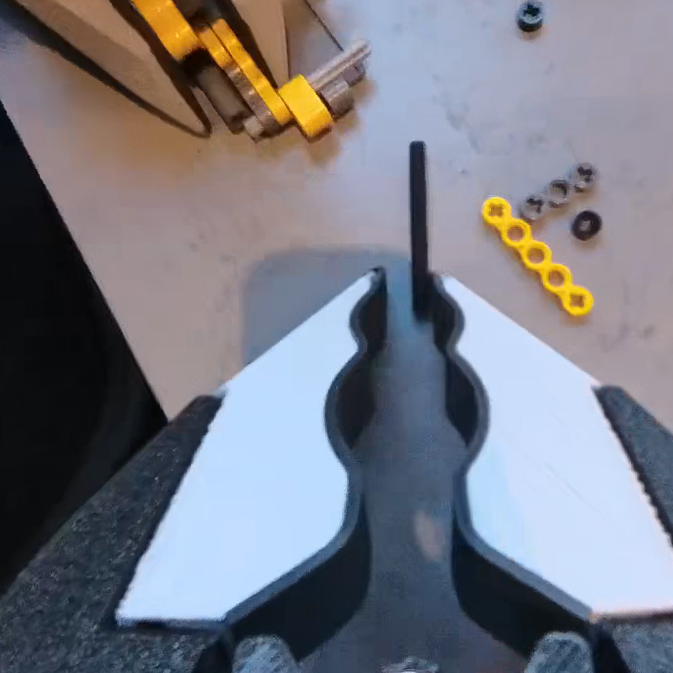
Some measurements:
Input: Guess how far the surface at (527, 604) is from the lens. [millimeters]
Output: 65 millimetres
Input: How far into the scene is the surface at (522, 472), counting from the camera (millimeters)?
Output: 78 millimetres
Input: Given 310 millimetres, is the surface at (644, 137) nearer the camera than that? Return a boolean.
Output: true
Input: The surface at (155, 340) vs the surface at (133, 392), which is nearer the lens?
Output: the surface at (155, 340)
